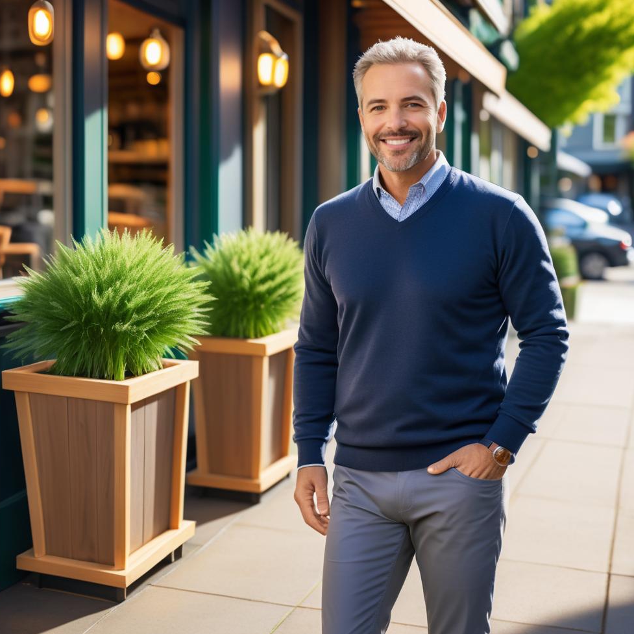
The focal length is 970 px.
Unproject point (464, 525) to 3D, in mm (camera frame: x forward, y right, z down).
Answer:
(2299, 349, 494)

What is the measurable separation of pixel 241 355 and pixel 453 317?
9.40 feet

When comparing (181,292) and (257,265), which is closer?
(181,292)

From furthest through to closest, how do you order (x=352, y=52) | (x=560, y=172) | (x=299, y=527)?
(x=560, y=172) → (x=352, y=52) → (x=299, y=527)

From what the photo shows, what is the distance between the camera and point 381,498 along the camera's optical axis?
237 centimetres

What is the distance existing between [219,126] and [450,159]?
19.4ft

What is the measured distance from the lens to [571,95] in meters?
14.7

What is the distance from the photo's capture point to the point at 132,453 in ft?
12.6

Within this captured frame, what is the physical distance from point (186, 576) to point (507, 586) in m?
1.38

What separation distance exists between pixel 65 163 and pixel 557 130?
17.3 metres

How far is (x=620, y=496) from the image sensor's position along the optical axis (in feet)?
18.2

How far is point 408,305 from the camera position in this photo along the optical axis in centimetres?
232

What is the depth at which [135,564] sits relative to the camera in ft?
12.7

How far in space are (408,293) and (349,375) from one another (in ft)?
0.96

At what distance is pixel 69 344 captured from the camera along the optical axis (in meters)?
3.83

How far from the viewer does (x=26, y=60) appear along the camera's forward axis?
11522 mm

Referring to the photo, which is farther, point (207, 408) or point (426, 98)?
point (207, 408)

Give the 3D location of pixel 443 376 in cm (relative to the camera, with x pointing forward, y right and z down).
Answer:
(233, 30, 14)

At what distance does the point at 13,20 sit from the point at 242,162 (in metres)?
6.28

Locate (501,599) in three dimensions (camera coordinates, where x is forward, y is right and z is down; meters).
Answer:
(3.99, 0.76, 1.16)

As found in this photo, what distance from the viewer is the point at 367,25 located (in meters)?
7.94

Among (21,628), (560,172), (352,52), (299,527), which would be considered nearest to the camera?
(21,628)

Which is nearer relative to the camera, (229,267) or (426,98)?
(426,98)
